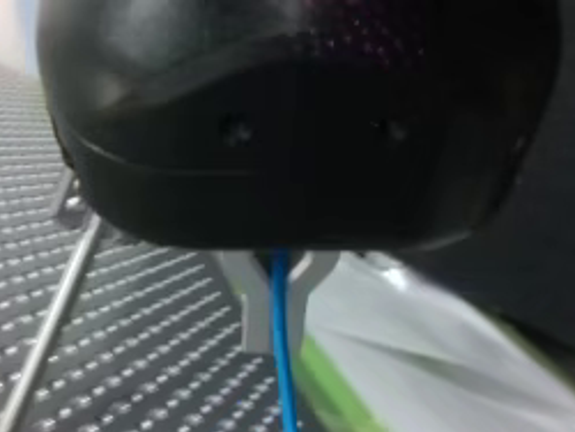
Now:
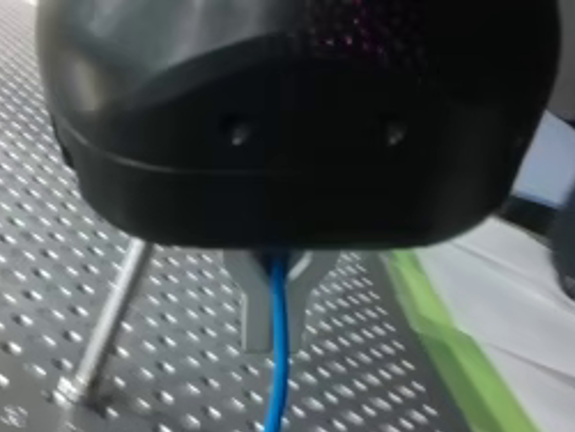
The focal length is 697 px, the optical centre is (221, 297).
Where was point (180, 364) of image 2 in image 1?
[76, 409]
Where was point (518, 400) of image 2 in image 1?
[344, 375]
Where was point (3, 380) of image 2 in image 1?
out of view
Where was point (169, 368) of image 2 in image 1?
[65, 416]
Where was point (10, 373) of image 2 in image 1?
out of view
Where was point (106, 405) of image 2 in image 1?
out of view
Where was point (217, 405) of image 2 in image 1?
out of view
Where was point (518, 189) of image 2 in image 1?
hidden
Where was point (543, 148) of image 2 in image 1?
hidden
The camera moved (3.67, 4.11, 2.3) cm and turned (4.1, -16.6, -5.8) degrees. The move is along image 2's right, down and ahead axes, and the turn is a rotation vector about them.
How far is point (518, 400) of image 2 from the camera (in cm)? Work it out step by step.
Match in image 1: (344, 375)
Lens distortion: small
Corrected for the turn = (344, 375) rotated by (-4.1, 16.6, 5.8) degrees = (560, 461)
Parallax in y = 461 - 400 = 61 px
Pixels from centre = 461 - 297 = 164 px
Depth = (focal length · move down - pixels from centre · move ahead) / parallax = (697 · 4.11 - 164 · 2.3) / 61 = (2864.67 - 377.2) / 61 = 2487.47 / 61 = 40.8 cm
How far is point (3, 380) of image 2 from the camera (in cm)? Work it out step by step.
Match in image 1: out of view, so can't triangulate
Depth ≈ 24.3 cm
